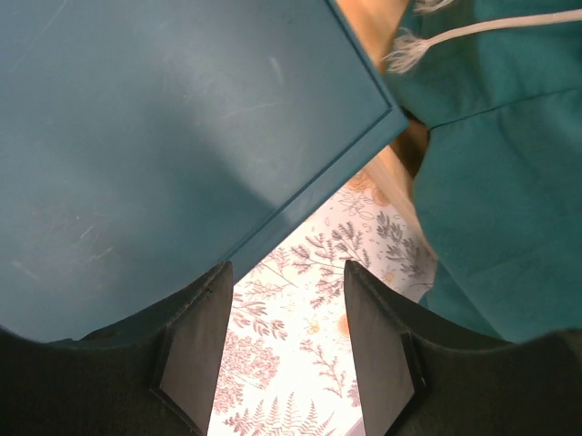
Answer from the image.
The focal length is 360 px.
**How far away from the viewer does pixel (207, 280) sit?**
11.5 centimeters

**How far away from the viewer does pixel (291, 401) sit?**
43.3 centimeters

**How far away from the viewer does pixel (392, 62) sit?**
28.3 centimeters

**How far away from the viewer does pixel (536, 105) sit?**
21.2 centimeters

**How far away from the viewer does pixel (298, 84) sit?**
17.7 centimeters

